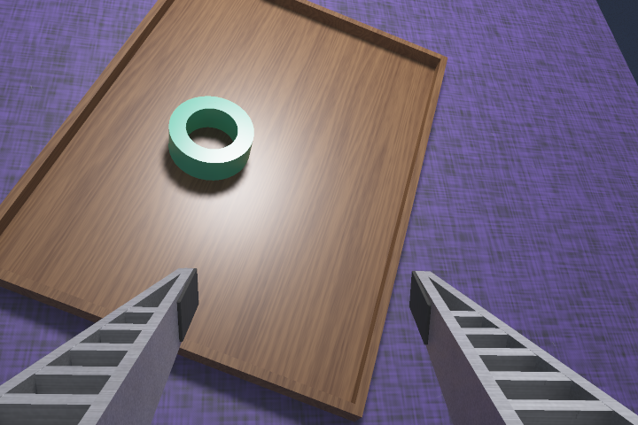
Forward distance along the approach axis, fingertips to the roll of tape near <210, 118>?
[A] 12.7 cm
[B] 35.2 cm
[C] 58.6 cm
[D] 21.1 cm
D

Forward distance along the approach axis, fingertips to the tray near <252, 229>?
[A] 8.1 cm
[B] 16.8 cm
B

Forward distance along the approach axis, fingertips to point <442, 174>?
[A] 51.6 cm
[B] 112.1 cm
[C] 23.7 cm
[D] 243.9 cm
C

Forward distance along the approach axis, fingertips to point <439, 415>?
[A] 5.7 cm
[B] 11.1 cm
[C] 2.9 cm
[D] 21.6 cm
B

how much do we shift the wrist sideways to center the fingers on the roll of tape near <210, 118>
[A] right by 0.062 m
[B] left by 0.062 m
B

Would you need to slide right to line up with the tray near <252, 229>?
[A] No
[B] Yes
A

